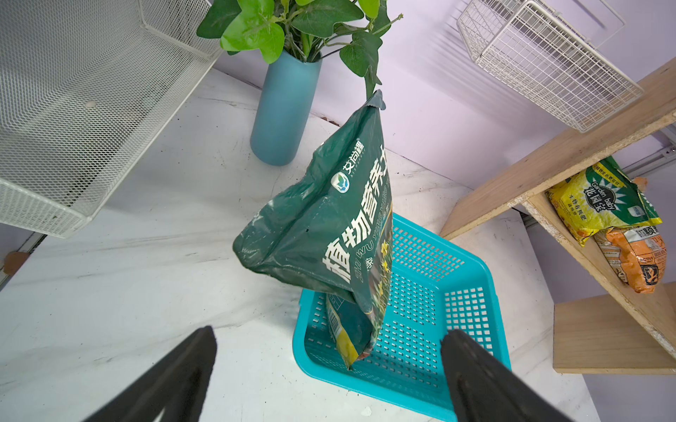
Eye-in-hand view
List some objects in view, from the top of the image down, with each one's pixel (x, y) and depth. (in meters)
1. green leafy plant: [310, 31]; 0.225 m
2. blue vase: [289, 89]; 0.364 m
3. yellow green bag: [600, 196]; 0.380 m
4. green plastic soil bag: [330, 232]; 0.175 m
5. turquoise plastic basket: [438, 287]; 0.502 m

